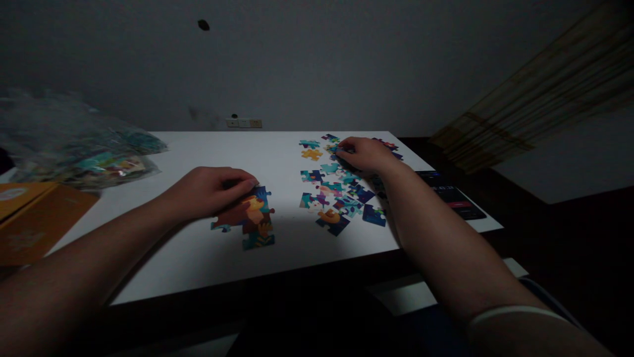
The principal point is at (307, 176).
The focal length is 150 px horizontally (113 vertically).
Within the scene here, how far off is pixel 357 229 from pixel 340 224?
0.032 meters

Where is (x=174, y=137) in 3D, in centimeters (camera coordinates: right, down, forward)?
(-34.4, -13.4, 39.5)

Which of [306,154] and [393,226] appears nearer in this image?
[393,226]

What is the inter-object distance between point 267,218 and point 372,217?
0.632 feet

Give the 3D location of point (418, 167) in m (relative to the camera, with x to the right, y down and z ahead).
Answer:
(0.299, -0.032, 0.410)

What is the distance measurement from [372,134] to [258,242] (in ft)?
1.735

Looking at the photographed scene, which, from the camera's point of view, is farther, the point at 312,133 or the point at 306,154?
the point at 312,133

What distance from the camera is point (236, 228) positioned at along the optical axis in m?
0.244

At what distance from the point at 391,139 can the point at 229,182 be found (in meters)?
0.512

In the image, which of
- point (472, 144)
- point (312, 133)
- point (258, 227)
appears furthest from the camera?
point (472, 144)

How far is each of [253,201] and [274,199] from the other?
37 mm

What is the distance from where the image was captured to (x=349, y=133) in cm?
53.6

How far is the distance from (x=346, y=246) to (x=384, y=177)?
0.168 m

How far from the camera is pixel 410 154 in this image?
1.478ft

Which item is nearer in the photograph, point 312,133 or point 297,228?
point 297,228

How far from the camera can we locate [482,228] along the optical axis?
29.2cm

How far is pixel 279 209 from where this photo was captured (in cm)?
27.7

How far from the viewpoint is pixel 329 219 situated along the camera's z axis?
27.1 centimetres

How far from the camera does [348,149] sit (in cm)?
37.8

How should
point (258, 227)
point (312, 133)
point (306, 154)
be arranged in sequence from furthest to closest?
point (312, 133) → point (306, 154) → point (258, 227)

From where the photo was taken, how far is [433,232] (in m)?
0.206

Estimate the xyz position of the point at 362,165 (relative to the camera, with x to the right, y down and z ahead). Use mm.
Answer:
(113, -30, 314)

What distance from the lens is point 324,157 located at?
40.3 cm
